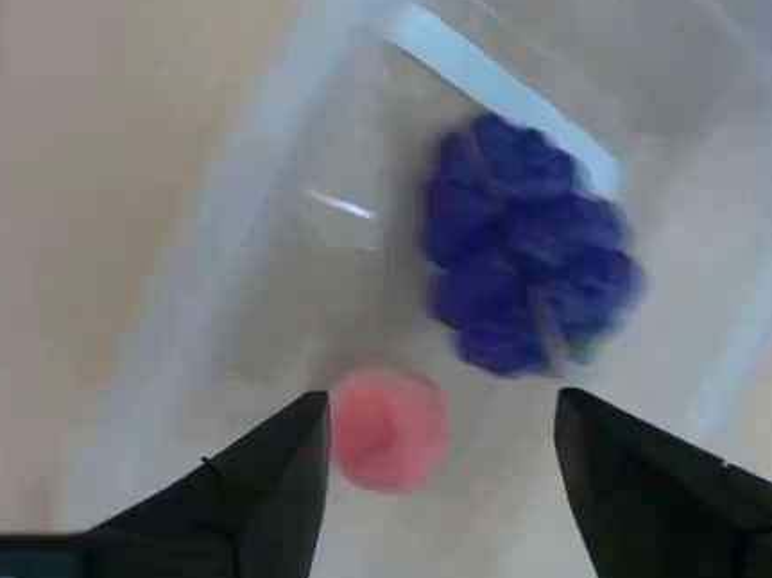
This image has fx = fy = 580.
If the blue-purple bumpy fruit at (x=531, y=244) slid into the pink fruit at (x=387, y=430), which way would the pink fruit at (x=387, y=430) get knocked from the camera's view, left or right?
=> left
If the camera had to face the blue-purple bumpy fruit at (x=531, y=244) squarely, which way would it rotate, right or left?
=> right
